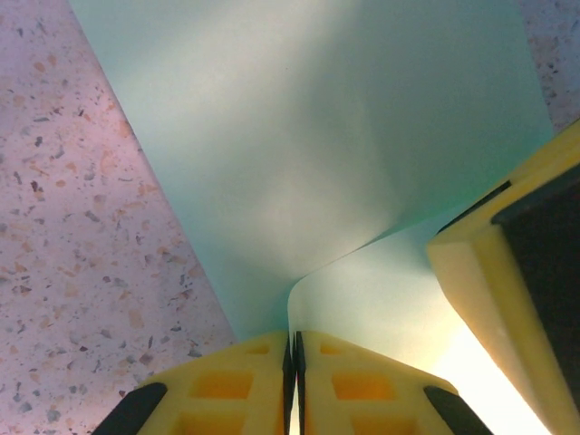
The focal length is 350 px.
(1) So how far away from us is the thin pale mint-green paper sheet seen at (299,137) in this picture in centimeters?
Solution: Around 8.5cm
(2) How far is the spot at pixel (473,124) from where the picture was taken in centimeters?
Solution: Around 8.7cm
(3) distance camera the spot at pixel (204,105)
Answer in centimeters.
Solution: Around 8.2cm
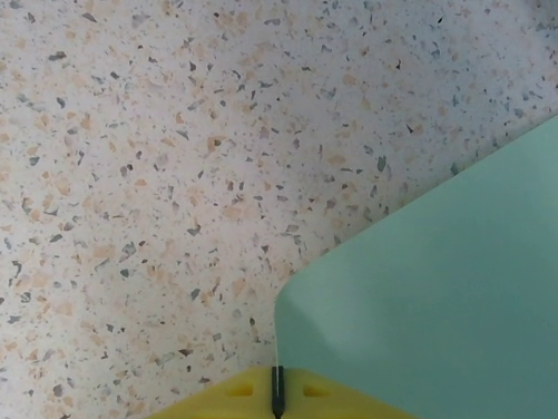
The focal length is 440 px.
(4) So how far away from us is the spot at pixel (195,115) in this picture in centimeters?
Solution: Around 12.4cm
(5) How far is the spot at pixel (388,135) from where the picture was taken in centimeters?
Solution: Around 13.9cm
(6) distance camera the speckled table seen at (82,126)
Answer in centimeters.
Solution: Around 11.6cm
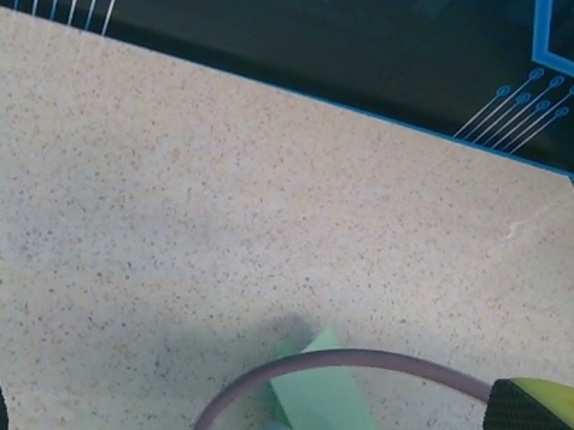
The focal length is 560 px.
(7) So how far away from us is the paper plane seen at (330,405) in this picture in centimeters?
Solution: Around 45.3cm
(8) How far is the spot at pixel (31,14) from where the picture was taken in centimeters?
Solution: Around 55.5cm
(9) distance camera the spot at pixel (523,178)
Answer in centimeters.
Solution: Around 82.7cm
